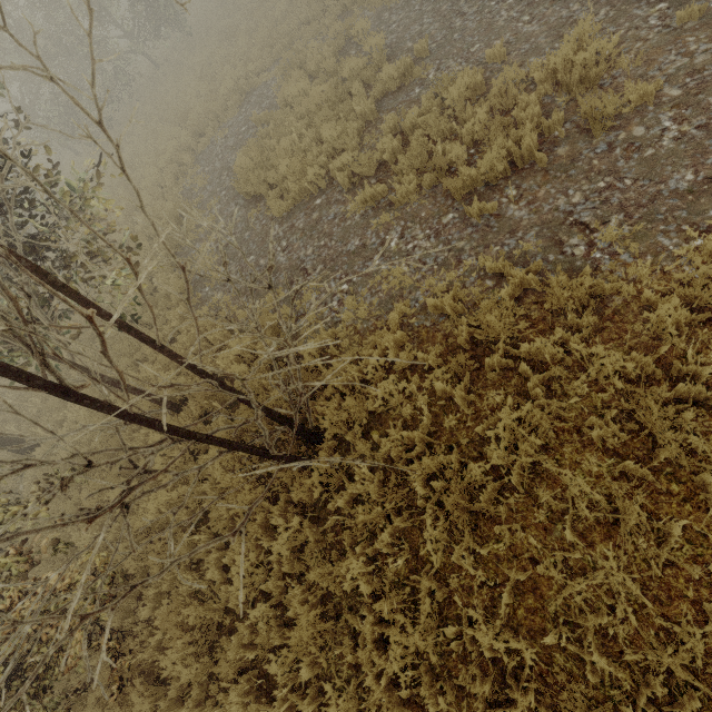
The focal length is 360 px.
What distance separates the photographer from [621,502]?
129 inches

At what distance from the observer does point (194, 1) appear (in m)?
28.7

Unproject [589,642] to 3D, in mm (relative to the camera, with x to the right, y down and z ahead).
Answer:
(2130, 2618, 3254)

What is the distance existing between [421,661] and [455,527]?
1.33 m

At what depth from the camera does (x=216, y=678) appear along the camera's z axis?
479 cm

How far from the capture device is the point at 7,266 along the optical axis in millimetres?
4762

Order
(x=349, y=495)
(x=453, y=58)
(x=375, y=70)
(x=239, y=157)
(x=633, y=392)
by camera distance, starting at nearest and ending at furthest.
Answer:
(x=633, y=392), (x=349, y=495), (x=453, y=58), (x=375, y=70), (x=239, y=157)

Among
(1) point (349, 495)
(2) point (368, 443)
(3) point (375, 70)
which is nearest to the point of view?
(1) point (349, 495)

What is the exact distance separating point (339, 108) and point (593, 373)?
9326 millimetres

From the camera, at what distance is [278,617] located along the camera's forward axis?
15.5ft

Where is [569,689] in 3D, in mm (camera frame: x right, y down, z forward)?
(1772, 2771, 2961)

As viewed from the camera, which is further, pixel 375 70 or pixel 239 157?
pixel 239 157

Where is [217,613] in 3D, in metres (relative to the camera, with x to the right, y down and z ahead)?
(-1.92, 3.57, 4.94)

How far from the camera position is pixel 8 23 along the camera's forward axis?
17.7m

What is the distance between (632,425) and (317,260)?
6.00 metres

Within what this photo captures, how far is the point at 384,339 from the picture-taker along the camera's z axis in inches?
212

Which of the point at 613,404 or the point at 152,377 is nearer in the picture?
the point at 613,404

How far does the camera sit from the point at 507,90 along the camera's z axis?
6.46 m

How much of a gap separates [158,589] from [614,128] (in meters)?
10.0

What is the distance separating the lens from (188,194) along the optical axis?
42.0 feet

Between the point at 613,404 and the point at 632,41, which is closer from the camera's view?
the point at 613,404

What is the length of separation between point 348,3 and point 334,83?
19.9 feet

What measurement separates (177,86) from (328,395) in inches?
878
